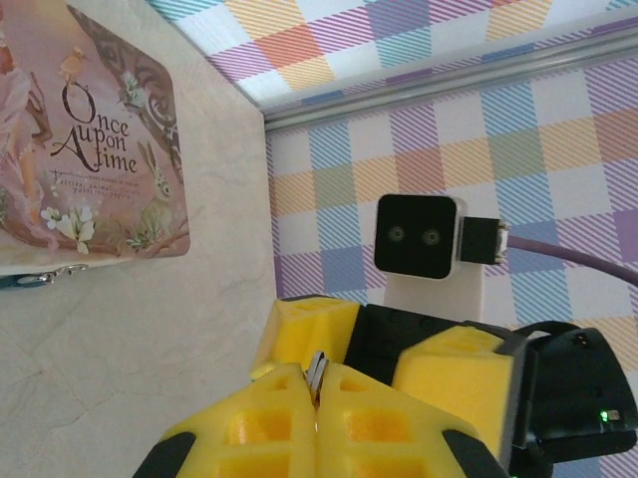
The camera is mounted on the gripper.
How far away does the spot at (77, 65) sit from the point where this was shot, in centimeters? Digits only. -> 27
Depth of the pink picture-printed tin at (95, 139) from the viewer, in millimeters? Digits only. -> 273
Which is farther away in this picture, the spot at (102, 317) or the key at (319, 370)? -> spot at (102, 317)
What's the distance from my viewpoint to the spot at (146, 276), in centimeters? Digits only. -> 42
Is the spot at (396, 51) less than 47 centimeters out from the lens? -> No
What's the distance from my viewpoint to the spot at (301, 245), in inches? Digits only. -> 33
